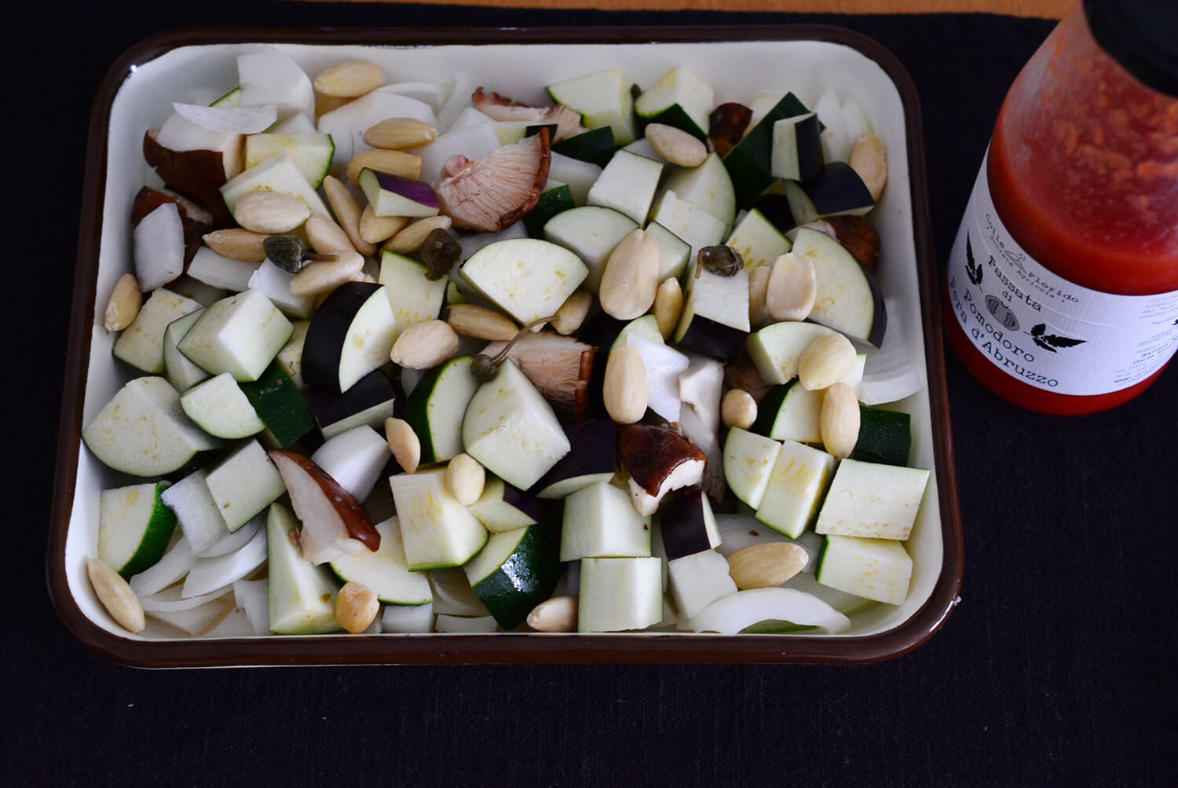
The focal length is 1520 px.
Question: Grasp planning: width of the brown rim of baking dish in millimeters?
Answer: 235 millimeters.

Question: Along whichever side is longest, how long is the whole almond near x=631, y=277 in millimeters?
Answer: 26 millimeters.

Question: Determine the physical width of the whole almond near x=631, y=277. Report lengths in millimeters.
Answer: 15 millimeters.

Question: Depth estimate for the white onion slice near x=767, y=610, please. Report lengths in millimeters.
Answer: 416 millimeters.

Question: Please determine how far apart the whole almond near x=631, y=277 and the brown rim of baking dish near x=499, y=639 are. Report lengths in millimeters.
Answer: 108 millimeters.

Question: Depth reading at the brown rim of baking dish in millimeters?
Answer: 401 millimeters.

